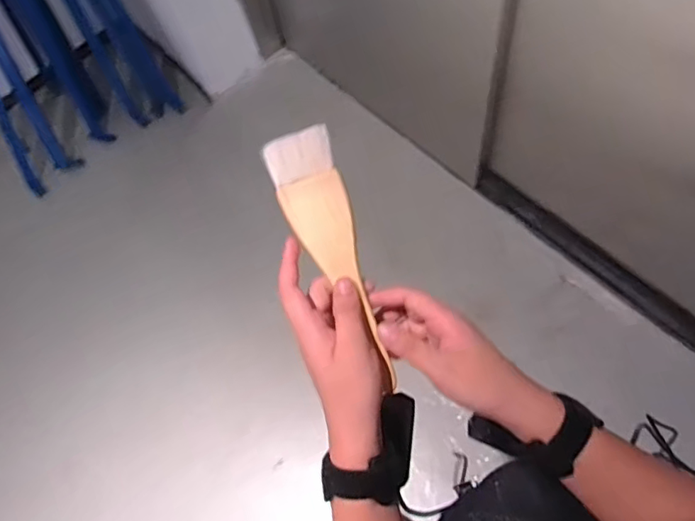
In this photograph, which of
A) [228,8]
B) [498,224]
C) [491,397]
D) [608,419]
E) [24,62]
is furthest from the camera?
[24,62]

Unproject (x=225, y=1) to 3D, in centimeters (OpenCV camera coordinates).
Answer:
(-41.6, -88.0, 186.9)

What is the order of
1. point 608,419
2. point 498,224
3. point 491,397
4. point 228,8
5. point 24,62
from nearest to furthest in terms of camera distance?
point 491,397, point 608,419, point 498,224, point 228,8, point 24,62

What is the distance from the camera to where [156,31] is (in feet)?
6.58

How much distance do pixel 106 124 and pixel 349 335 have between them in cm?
199.2

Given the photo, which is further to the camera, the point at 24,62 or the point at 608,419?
the point at 24,62

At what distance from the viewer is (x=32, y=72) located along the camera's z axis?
2151 millimetres

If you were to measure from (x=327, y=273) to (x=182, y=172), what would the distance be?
1992 mm

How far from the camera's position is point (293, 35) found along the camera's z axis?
195.1 centimetres

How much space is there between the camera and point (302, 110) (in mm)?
2141

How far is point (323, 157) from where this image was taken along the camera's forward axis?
1.361 ft

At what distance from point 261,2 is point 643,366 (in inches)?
64.11

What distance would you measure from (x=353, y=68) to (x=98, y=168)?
1.05 metres

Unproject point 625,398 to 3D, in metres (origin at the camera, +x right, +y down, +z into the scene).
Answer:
(0.718, 0.355, 1.416)

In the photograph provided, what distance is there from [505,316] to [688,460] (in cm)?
55.7

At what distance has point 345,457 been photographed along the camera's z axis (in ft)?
1.22

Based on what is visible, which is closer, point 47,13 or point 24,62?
point 47,13

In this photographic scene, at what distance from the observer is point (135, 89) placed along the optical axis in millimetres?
2052

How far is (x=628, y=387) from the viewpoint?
1.43 meters

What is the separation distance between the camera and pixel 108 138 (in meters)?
2.07

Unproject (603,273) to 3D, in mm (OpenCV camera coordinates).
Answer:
(705, 37, 1510)

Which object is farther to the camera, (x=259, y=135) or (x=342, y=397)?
(x=259, y=135)

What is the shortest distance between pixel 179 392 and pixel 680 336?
4.698 feet
